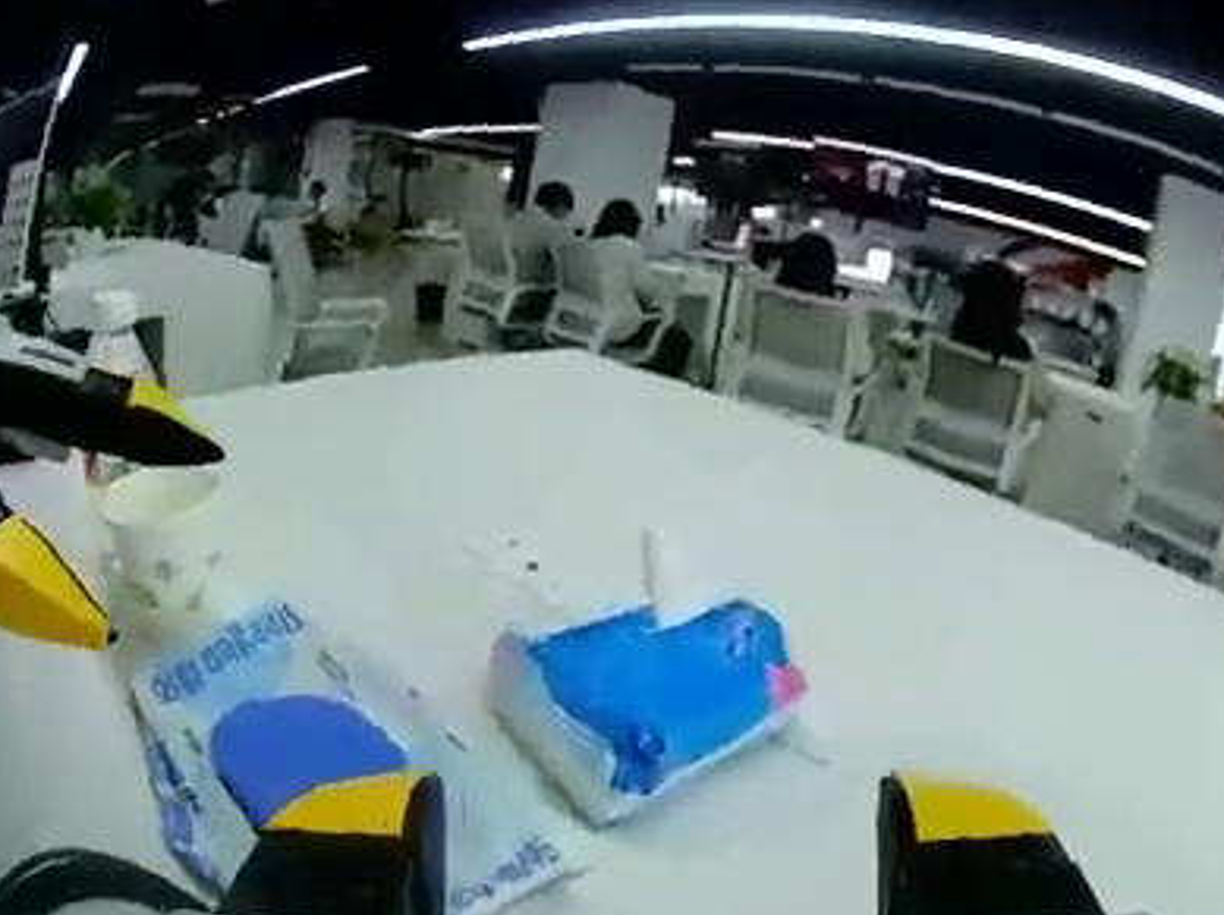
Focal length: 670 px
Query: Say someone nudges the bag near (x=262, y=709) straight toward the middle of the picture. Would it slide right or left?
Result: Right
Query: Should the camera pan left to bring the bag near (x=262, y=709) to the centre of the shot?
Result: Yes
